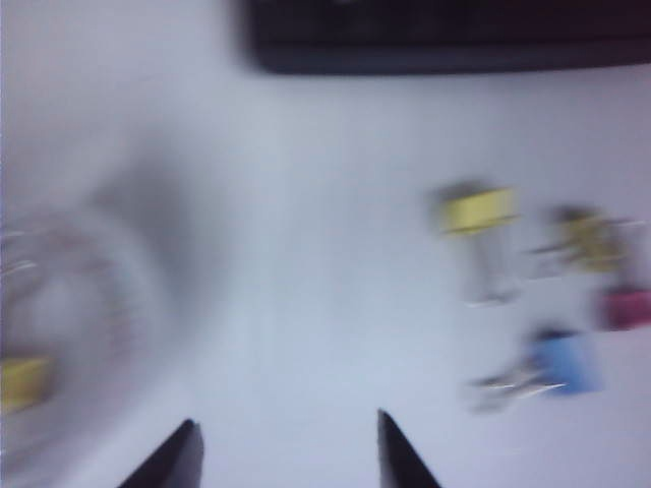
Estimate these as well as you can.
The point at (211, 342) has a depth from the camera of 17.5 cm.
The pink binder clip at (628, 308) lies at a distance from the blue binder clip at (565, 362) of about 4.1 cm.
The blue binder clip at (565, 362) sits 20.0 cm from the camera.
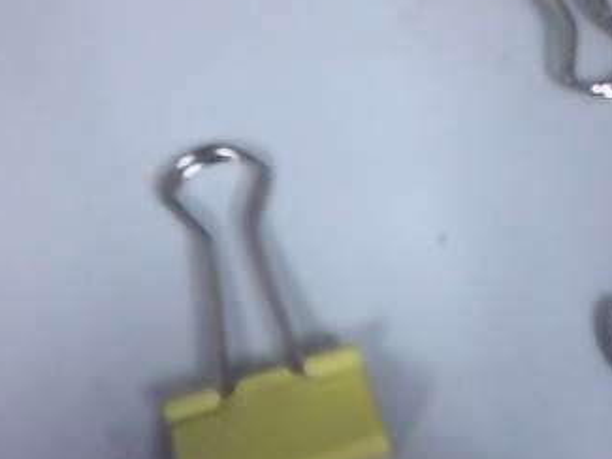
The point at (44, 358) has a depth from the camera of 11.2 cm.
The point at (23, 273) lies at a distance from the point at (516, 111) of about 6.8 cm.
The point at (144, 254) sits 11.4 cm from the camera.
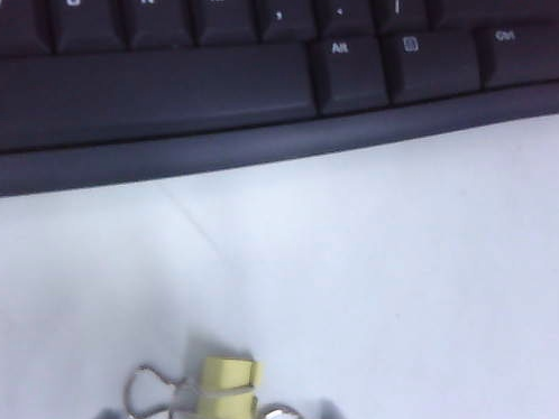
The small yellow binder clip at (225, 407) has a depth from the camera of 13.8 cm.
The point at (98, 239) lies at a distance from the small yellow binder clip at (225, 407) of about 5.8 cm.
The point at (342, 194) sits 16.1 cm from the camera.
